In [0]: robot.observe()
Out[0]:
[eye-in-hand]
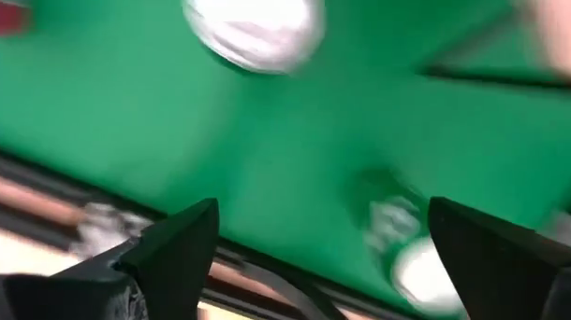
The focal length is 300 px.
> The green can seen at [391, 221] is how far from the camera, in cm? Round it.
22 cm
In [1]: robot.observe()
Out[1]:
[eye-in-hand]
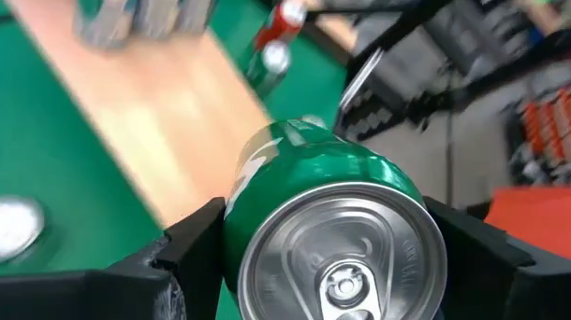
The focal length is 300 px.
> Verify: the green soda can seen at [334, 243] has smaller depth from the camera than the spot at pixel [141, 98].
yes
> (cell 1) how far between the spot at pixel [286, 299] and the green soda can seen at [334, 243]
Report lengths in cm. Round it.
2 cm
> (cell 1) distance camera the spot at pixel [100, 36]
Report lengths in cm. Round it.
31 cm
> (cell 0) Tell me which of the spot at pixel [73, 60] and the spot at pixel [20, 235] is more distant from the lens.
the spot at pixel [20, 235]
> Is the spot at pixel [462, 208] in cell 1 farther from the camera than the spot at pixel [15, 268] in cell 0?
yes
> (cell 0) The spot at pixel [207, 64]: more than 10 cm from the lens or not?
yes
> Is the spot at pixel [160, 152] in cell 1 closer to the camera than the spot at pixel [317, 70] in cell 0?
no
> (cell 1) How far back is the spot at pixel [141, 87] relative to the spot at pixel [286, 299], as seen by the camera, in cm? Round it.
28 cm
